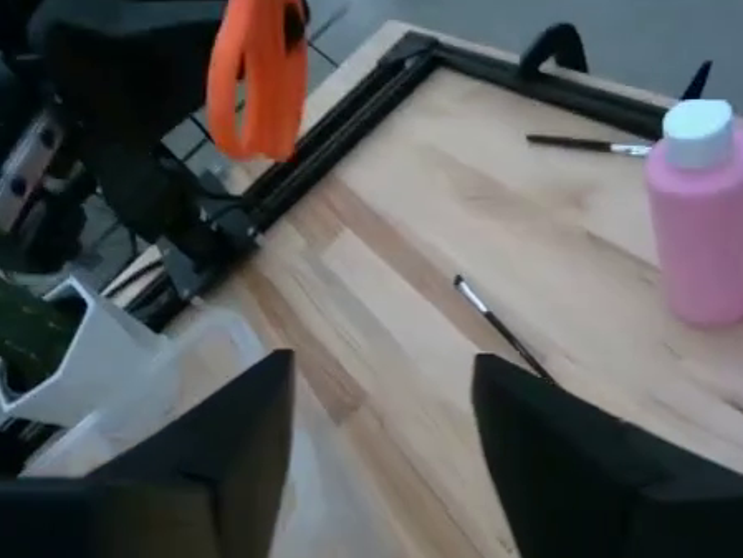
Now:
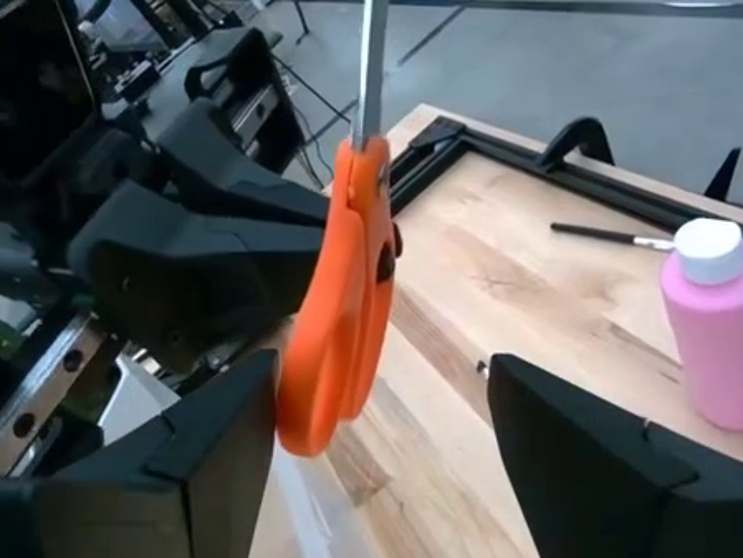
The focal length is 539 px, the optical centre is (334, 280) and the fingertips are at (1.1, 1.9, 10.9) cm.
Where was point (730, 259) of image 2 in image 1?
[719, 138]
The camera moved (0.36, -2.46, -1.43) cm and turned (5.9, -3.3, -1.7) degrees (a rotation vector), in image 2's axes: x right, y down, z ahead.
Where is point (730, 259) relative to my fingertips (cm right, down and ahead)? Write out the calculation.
Match in image 1: (719, 138)
Lens distortion: small
Without the rotation = (719, 138) rotated by (-5.9, 3.3, 1.7) degrees = (762, 203)
Disparity in y = 203 - 259 = -56 px
Pixels from centre = 203 - 280 = -77 px
Depth = (focal length * move down - pixels from centre * move ahead) / disparity = (539 * (-2.46) - (-77) * (-1.43)) / (-56) = (-1325.94 - 110.11) / (-56) = -1436.05 / (-56) = 25.6 cm
Right of the camera: about 19.0 cm
Down from the camera: about -1.0 cm
From the fingertips = (right, down, depth) - fingertips = (19.0, -1.0, 25.6) - (1.1, 1.9, 10.9) = (17.9, -2.9, 14.7) cm
Would closing now pinch that exact spot? no
